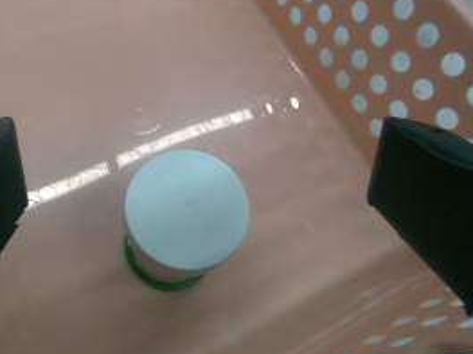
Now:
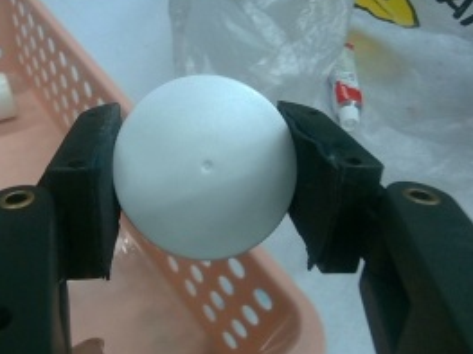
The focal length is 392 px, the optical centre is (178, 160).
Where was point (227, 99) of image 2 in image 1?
moved
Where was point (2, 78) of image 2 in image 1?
out of view
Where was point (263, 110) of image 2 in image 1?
moved
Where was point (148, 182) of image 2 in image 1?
moved
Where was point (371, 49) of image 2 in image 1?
out of view
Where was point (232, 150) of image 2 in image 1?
moved
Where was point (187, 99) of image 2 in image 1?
moved
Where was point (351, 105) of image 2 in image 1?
out of view
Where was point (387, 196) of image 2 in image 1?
on the gripper
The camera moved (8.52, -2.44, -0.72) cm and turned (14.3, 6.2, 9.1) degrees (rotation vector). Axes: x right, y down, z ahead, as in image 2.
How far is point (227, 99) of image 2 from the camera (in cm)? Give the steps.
In image 1: it moved, so can't triangulate
Estimated depth ≈ 8.0 cm
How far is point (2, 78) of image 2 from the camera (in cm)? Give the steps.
In image 1: out of view, so can't triangulate
Estimated depth ≈ 25.8 cm
